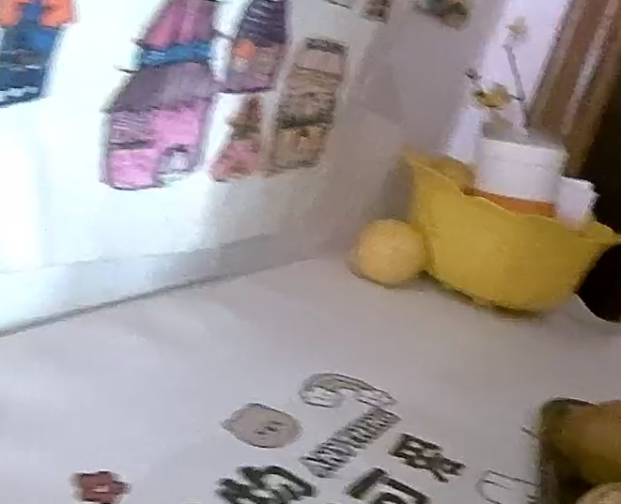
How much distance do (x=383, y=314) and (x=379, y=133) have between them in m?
0.182

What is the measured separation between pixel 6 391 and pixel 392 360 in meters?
0.254

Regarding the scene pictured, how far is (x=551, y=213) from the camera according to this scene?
616 mm

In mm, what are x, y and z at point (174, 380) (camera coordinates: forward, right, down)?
(359, -73, 65)

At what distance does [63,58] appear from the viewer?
1.054ft

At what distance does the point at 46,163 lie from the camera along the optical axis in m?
0.335

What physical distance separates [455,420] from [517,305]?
0.240 metres

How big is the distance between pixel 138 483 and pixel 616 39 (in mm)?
650

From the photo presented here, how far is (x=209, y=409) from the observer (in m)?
0.341

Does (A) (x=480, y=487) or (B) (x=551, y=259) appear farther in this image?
(B) (x=551, y=259)

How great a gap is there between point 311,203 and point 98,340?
0.245 metres

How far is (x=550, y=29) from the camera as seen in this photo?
28.10 inches

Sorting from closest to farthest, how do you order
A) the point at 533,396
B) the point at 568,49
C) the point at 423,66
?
1. the point at 533,396
2. the point at 423,66
3. the point at 568,49

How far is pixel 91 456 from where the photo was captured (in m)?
0.281

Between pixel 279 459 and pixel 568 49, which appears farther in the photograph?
pixel 568 49

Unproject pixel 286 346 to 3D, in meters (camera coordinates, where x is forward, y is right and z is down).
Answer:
(0.435, -0.015, 0.059)

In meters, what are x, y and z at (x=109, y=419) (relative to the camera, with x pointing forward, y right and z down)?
(0.310, -0.096, 0.073)

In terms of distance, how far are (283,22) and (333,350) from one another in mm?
218

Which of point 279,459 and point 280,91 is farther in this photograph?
point 280,91

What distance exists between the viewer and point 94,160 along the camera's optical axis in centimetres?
36.2

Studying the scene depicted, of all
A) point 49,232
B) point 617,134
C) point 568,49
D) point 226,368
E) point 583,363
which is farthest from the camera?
point 617,134

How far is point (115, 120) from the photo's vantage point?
365 mm

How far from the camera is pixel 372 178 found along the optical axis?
2.132 feet
